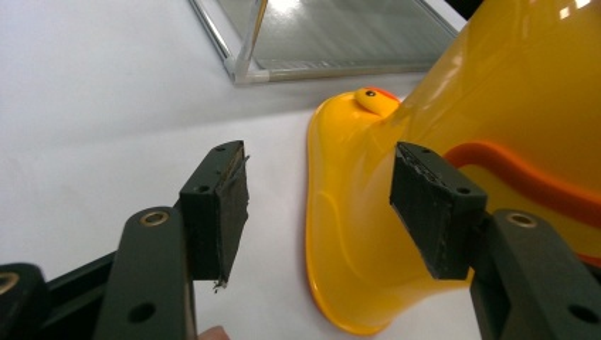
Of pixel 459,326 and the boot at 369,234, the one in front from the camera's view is the boot at 369,234.
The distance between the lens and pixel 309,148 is 0.256 m.
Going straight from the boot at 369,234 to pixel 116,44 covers 0.251 m.
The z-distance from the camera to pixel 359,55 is 0.387 m.
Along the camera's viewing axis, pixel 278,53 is 0.325 m out.
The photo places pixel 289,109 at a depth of 0.286 m.
